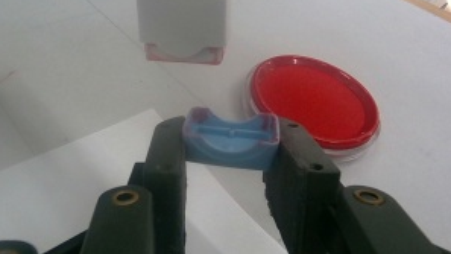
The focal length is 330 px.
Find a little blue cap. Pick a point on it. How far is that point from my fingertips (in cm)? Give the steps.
Where the fingertips would meet: at (223, 145), depth ≈ 11.2 cm
Little blue cap: at (231, 140), depth ≈ 7.9 cm
Ahead = object depth − fingertip depth = 7.9 − 11.2 = -3.3 cm
Right of the fingertips ≈ -0.1 cm
Down from the fingertips ≈ -0.3 cm
Distance = √(ahead² + right² + down²) = √((-3.3)² + (-0.1)² + (-0.3)²) = 3.3 cm
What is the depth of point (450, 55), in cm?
28.2
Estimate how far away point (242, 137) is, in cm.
8.0
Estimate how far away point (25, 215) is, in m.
0.132
